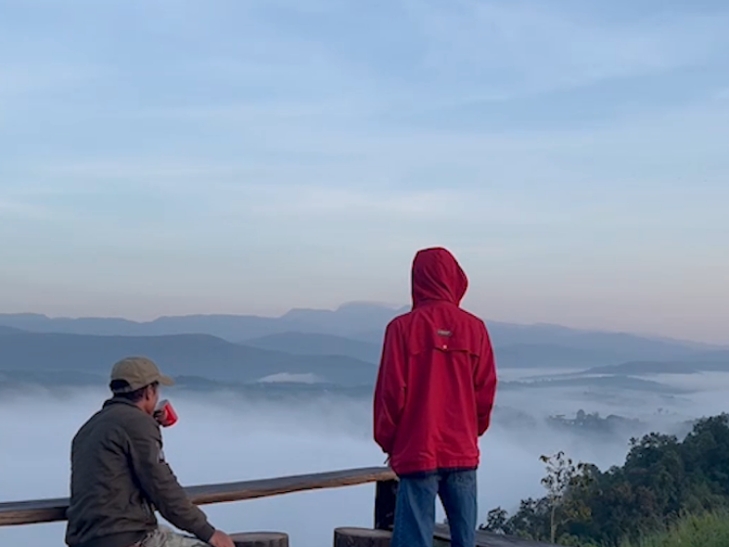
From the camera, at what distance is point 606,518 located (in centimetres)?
1931

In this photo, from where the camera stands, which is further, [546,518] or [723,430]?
[723,430]

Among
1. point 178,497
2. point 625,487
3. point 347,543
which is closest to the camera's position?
point 178,497

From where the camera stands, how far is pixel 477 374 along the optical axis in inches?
245

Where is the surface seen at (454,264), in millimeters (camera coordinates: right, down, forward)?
(502, -48, 6203)

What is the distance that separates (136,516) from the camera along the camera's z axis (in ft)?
18.1

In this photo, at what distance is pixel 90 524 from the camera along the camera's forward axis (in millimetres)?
5520

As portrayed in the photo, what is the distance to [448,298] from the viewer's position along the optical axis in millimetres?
6161

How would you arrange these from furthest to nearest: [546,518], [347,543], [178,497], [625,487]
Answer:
[625,487] > [546,518] > [347,543] > [178,497]

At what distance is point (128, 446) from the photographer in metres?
5.41

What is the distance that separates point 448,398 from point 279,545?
1.47m

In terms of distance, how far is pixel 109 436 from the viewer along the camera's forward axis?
17.8 feet

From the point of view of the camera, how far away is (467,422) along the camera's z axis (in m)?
6.10

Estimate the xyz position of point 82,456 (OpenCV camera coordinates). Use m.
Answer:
(-1.37, 0.89, 5.47)

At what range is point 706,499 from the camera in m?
16.5

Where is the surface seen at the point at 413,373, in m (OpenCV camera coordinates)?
(0.26, 0.54, 5.99)

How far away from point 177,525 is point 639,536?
276 inches

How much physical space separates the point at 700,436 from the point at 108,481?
64.4 ft

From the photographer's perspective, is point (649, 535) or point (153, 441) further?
point (649, 535)

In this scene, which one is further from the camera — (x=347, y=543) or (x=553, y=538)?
(x=553, y=538)

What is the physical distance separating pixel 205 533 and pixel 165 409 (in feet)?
2.25

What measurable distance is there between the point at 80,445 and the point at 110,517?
1.23ft

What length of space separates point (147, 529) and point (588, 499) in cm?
1496
